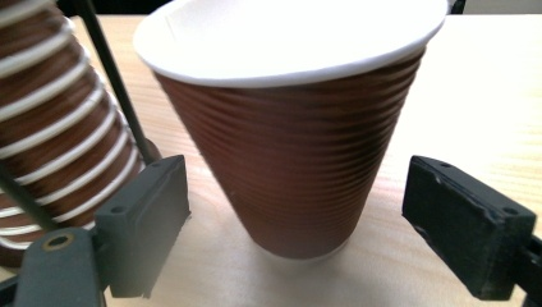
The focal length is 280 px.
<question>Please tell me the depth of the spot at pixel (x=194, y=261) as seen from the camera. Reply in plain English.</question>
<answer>Relative to the camera, the spot at pixel (x=194, y=261) sits at a depth of 14 cm.</answer>
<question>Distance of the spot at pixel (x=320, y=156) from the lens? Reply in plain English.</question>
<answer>The spot at pixel (x=320, y=156) sits 8 cm from the camera.</answer>
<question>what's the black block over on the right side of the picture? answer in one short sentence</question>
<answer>it's one of the gripper's fingers.</answer>
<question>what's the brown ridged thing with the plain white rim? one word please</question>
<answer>cup</answer>
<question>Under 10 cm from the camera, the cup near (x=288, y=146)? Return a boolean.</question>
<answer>True</answer>
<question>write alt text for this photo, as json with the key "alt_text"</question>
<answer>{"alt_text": "a brown ridged paper cup on a light wooden surface between two black gripper fingers, with a brown and white striped object at the left"}</answer>
